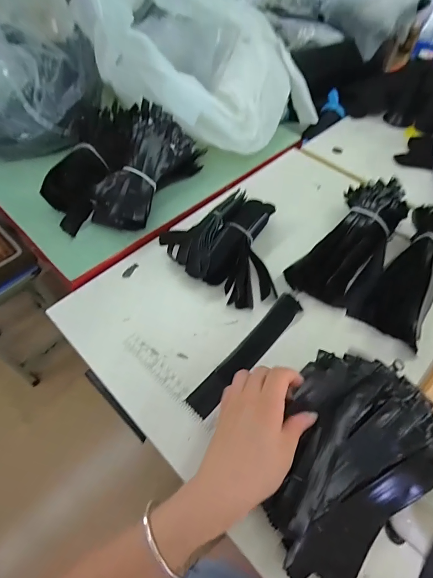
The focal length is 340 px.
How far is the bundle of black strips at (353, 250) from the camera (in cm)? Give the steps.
Opposite edges: (396, 179), (306, 295)
True size ≈ 21.0 cm
Size in pixels = sqrt((396 - 306)^2 + (295 - 179)^2) = 147 px
Depth = focal length * true size / size in pixels = 340 * 21.0 / 147 = 48.6 cm
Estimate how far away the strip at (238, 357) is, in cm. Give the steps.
Opposite edges: (296, 299), (193, 410)
True size ≈ 19.0 cm
Size in pixels = sqrt((296 - 193)^2 + (410 - 299)^2) = 151 px
Depth = focal length * true size / size in pixels = 340 * 19.0 / 151 = 42.8 cm
